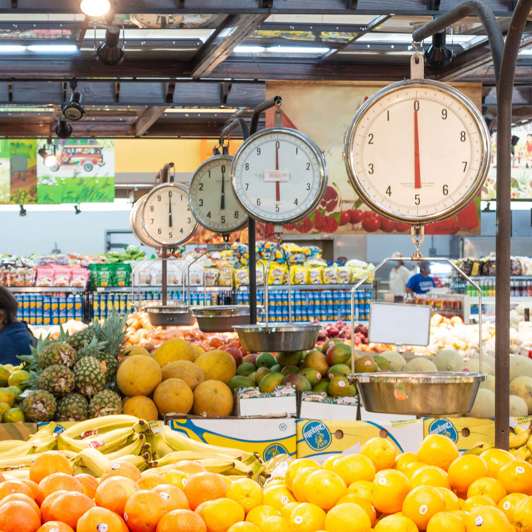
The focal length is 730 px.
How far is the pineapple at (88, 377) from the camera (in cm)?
331.4
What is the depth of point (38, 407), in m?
3.201
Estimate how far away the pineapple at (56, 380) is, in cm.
328.3
